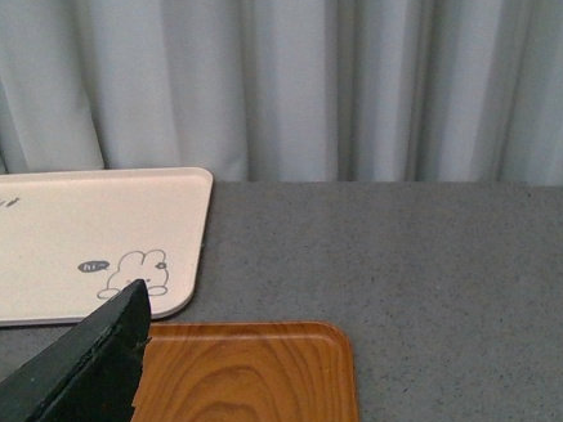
**how far from the orange tray @ (238, 403) are the gripper tips right now
Report lengths in cm. Return JSON.**
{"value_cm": 34}

